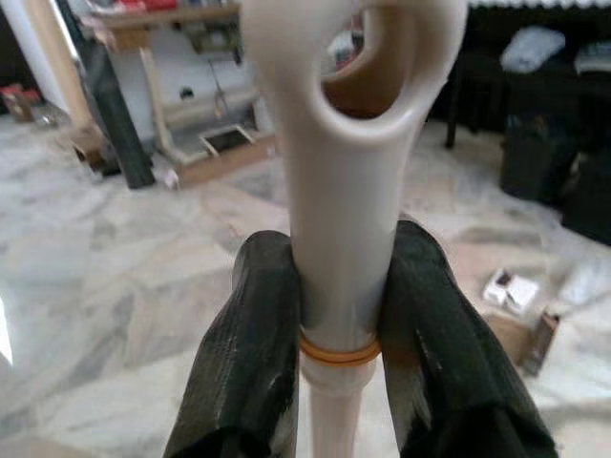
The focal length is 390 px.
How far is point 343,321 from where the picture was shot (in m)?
0.08

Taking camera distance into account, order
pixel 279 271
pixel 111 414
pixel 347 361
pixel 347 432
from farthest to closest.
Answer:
pixel 111 414 > pixel 347 432 > pixel 347 361 > pixel 279 271

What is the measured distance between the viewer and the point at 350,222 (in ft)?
0.23

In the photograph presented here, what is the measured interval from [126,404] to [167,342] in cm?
17.8

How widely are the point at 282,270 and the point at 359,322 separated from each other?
0.03 m

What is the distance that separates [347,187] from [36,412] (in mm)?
1128

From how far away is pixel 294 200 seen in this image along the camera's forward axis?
0.07 metres

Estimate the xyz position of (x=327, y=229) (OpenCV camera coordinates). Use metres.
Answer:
(0.003, 0.000, 0.070)

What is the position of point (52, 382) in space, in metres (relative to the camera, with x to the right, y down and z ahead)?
(-0.628, 0.382, 0.951)

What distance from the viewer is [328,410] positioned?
116 mm

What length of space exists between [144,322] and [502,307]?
3.213 feet

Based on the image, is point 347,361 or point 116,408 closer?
point 347,361

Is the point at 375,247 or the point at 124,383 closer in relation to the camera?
the point at 375,247

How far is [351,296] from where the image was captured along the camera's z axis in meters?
0.08

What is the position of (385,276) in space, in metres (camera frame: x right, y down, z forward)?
(0.016, 0.010, 0.082)

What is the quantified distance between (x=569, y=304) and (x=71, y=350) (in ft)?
4.37

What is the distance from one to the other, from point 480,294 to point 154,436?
2.929ft

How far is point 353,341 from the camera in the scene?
9.0 cm

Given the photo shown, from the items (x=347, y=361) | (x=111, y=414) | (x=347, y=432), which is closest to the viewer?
(x=347, y=361)

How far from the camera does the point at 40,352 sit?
1027 millimetres

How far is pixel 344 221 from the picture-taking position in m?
0.07

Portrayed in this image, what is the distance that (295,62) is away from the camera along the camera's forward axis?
78mm

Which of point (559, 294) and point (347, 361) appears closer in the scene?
point (347, 361)
